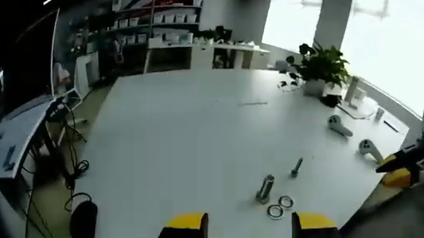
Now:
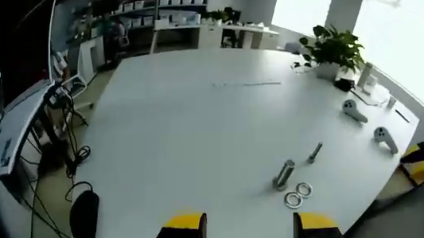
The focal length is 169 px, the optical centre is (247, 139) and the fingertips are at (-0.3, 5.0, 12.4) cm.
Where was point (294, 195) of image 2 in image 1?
[277, 208]
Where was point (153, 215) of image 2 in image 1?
[149, 223]
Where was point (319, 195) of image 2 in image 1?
[302, 206]
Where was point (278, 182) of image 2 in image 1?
[261, 195]
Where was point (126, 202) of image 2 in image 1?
[124, 211]
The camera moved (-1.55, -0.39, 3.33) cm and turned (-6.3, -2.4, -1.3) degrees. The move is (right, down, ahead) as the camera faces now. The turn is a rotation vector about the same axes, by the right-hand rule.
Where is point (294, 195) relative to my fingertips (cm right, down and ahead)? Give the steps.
In image 1: (277, 208)
Lens distortion: too large to triangulate
Estimated depth ≈ 30.5 cm
Right of the camera ≈ 9.2 cm
Down from the camera ≈ 10.9 cm
From the fingertips = (right, down, depth) - fingertips = (9.2, 10.9, 30.5) - (-0.3, 5.0, 12.4) = (9.5, 5.9, 18.1) cm
Is that point where the fingertips would close? no
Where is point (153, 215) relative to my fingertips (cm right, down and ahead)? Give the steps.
In image 1: (149, 223)
Lens distortion: too large to triangulate
Estimated depth ≈ 22.9 cm
Right of the camera ≈ -15.6 cm
Down from the camera ≈ 12.6 cm
From the fingertips = (right, down, depth) - fingertips = (-15.6, 12.6, 22.9) - (-0.3, 5.0, 12.4) = (-15.3, 7.6, 10.5) cm
Is that point where the fingertips would close? no
